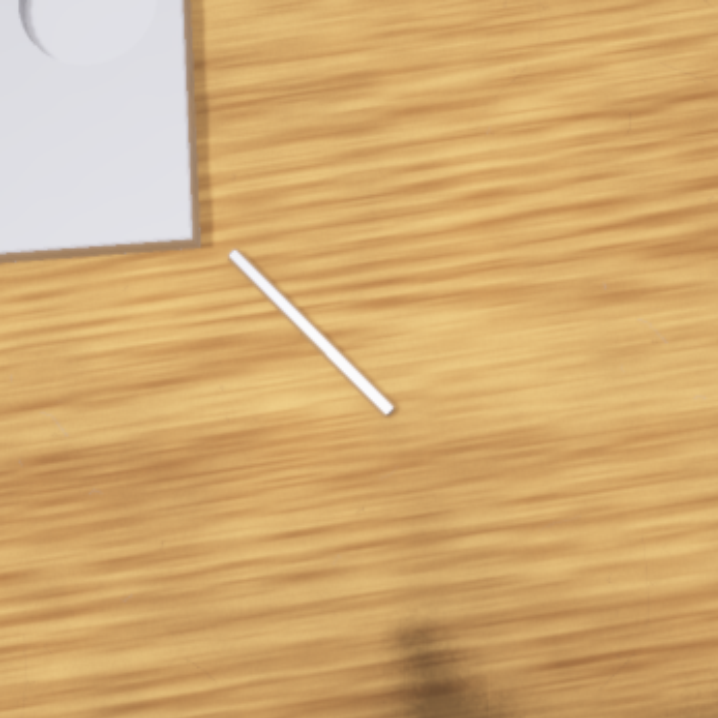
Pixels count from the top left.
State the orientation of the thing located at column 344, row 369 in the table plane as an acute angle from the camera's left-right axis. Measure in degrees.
approx. 46°
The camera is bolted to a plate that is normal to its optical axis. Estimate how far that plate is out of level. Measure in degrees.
approx. 11°
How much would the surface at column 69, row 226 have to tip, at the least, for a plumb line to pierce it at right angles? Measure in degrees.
approx. 0°
